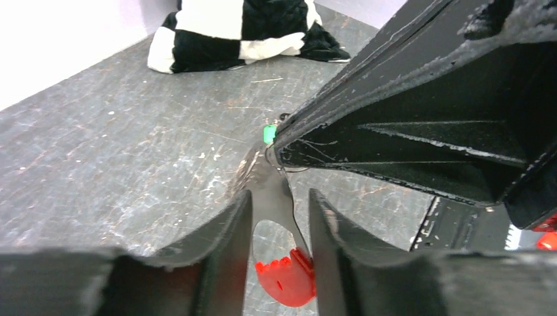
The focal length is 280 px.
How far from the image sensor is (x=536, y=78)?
0.227 feet

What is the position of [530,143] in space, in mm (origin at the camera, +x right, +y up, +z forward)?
(66, 4, 75)

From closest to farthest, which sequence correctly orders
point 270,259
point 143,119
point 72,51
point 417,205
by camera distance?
1. point 270,259
2. point 417,205
3. point 143,119
4. point 72,51

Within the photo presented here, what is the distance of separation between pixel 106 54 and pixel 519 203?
2.462 feet

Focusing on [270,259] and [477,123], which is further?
[270,259]

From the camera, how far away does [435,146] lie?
3.45 inches

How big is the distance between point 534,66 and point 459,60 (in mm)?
23

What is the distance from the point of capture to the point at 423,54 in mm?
67

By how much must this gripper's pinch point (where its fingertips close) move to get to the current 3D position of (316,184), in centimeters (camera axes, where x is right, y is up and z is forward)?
(5.7, -2.3, 31.5)

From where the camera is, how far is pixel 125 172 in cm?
45.2

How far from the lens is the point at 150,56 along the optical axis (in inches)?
22.86

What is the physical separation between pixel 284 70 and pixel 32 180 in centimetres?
49.3

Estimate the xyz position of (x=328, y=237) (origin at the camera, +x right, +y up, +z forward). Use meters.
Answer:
(0.014, -0.024, 0.087)

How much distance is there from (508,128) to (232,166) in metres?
0.419

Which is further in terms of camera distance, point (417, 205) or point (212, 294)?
point (417, 205)

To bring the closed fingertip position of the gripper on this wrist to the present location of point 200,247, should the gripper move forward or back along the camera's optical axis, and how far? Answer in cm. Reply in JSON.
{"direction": "back", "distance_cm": 7.2}

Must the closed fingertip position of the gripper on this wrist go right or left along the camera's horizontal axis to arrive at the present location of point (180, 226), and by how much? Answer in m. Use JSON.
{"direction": "left", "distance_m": 0.145}

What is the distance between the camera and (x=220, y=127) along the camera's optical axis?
52.1cm

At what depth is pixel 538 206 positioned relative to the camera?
7.9 cm

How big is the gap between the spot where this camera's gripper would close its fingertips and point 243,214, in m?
0.036

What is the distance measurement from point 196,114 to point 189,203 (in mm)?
186

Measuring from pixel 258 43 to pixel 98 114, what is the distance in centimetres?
33.0

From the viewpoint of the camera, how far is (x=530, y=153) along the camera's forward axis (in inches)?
2.98

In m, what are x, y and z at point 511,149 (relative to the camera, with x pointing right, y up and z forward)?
(0.064, 0.003, 0.079)

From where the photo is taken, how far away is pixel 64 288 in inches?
1.22

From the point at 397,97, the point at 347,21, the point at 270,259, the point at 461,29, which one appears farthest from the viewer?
the point at 347,21

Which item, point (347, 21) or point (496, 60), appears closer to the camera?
point (496, 60)
